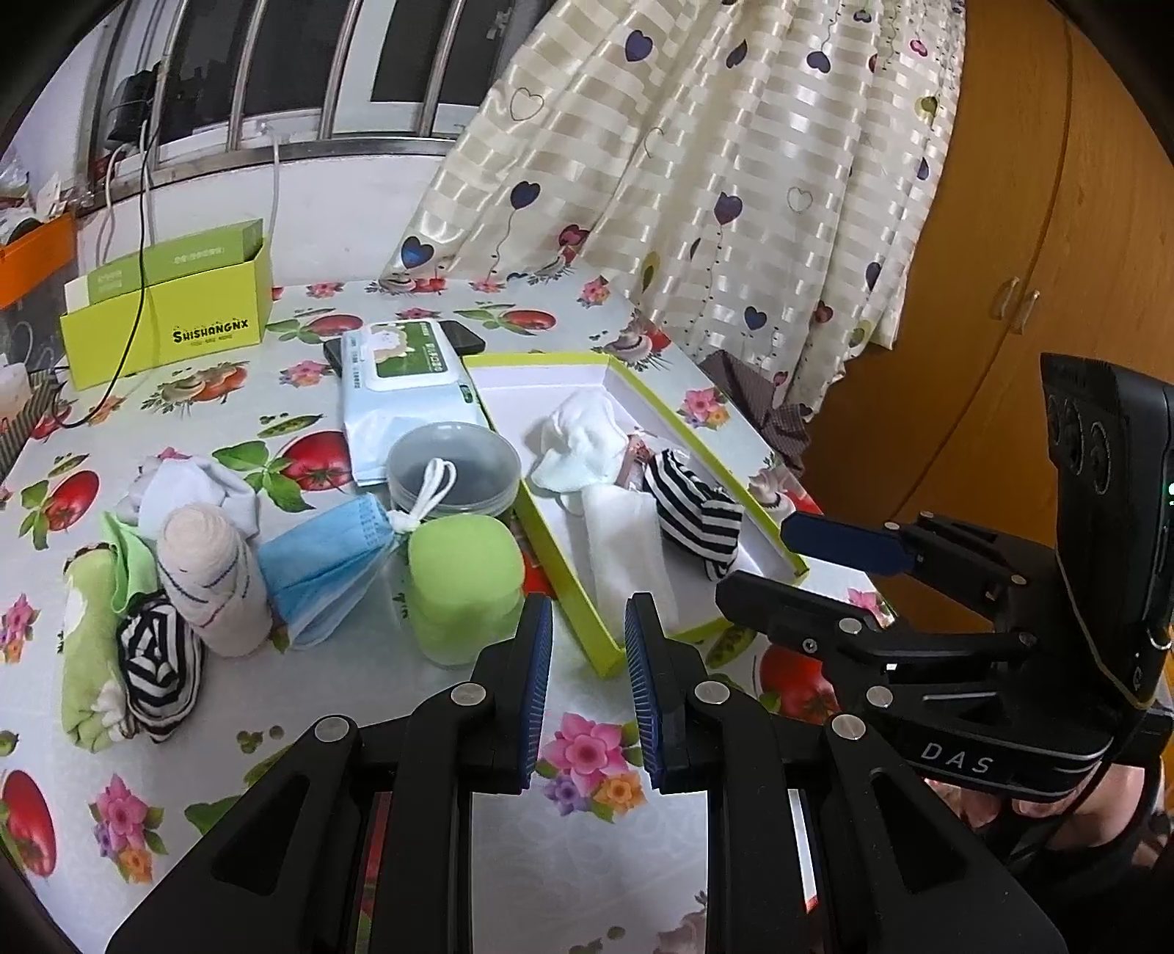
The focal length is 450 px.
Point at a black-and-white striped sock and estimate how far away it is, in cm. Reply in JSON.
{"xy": [698, 514], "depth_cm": 28.3}
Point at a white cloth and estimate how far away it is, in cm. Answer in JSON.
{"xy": [625, 555], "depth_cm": 24.6}
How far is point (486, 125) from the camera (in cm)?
44.5
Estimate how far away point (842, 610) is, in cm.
11.3
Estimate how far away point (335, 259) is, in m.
0.504
